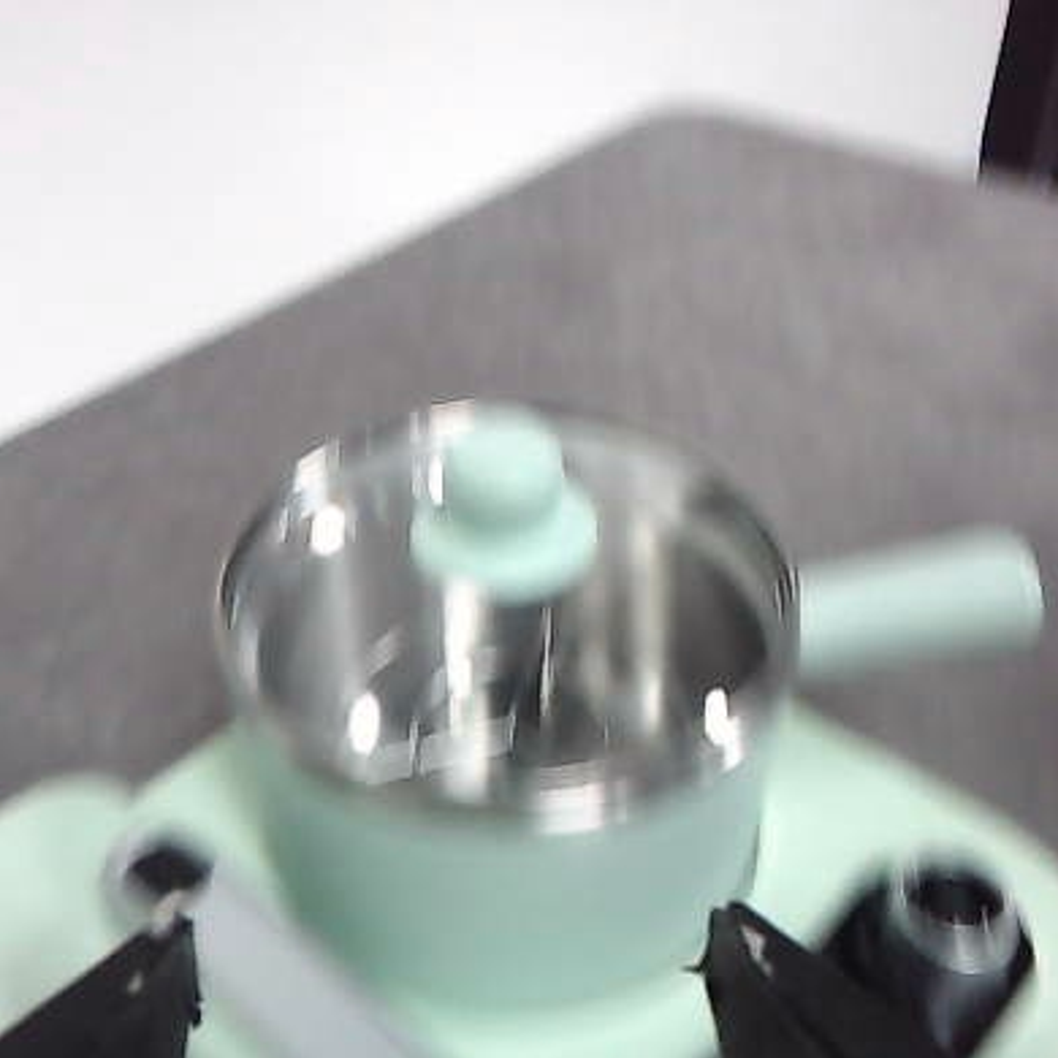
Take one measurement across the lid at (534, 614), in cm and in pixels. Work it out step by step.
Actual span ≈ 15.4 cm
Edges: (232, 557), (789, 663)
Span in the image = √((789 - 232)² + (663 - 557)²) = 567 px
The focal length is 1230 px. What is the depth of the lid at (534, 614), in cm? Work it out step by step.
Depth = focal length × actual span / span in the image = 1230 × 15.4 / 567 = 33.4 cm
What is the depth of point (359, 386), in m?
0.697
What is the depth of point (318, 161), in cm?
75.5
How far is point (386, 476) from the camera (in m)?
0.382
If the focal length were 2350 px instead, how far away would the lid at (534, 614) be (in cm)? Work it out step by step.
Depth = focal length × actual span / span in the image = 2350 × 15.4 / 567 = 63.8 cm
